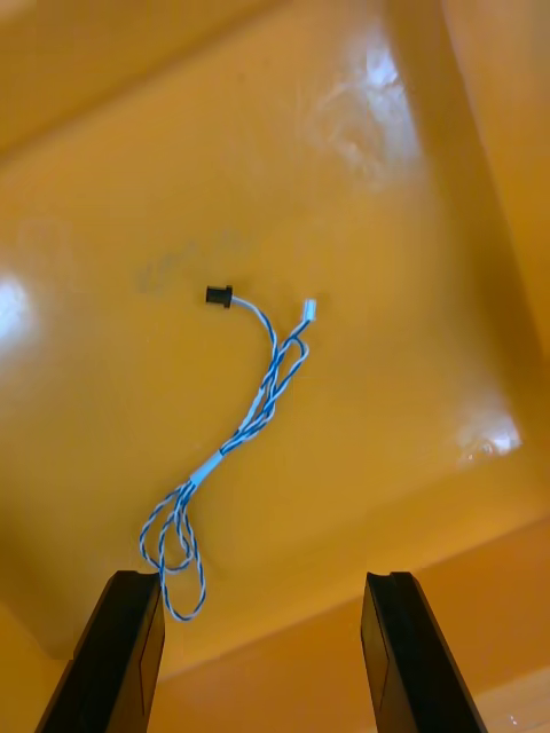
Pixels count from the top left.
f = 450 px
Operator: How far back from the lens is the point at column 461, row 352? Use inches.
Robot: 8.2 in.
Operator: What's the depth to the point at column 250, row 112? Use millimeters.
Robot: 173 mm.
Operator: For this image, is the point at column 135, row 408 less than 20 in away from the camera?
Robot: Yep.
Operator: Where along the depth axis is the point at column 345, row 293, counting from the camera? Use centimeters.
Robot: 19.7 cm.
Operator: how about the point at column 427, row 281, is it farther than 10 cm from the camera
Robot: Yep.
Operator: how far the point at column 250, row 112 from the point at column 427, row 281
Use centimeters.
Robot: 10.1 cm.
